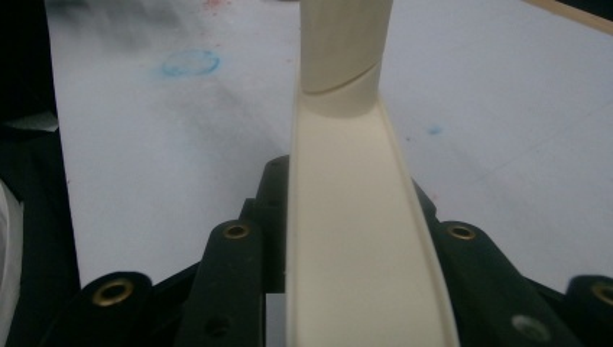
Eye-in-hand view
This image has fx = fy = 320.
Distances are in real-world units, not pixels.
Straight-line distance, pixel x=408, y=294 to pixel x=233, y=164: 15 cm.
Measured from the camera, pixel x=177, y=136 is 21 cm away.
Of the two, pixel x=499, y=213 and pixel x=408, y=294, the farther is pixel x=499, y=213.
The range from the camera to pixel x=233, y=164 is 20 cm.
